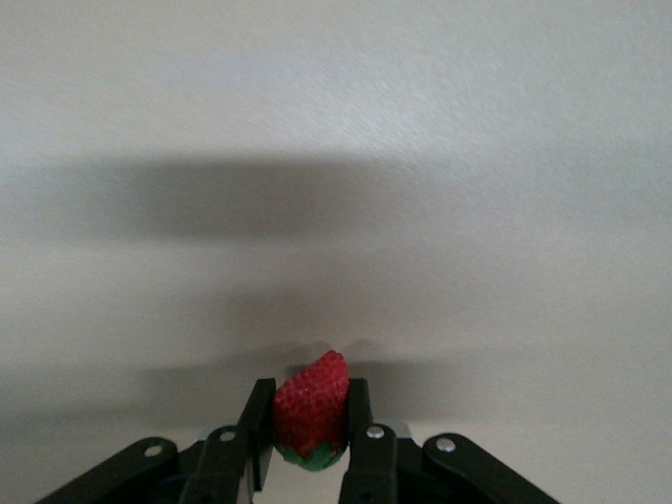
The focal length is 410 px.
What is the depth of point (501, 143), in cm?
14.6
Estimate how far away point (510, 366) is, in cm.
16.6
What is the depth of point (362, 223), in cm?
15.2
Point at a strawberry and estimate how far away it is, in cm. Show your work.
Pixel: (309, 403)
Opposite edges: (309, 469), (311, 364)
Size in pixels = √((311 − 309)² + (469 − 364)²) = 105 px
True size ≈ 3.4 cm
Depth = focal length × true size ÷ size in pixels = 410 × 3.4 ÷ 105 = 13.3 cm
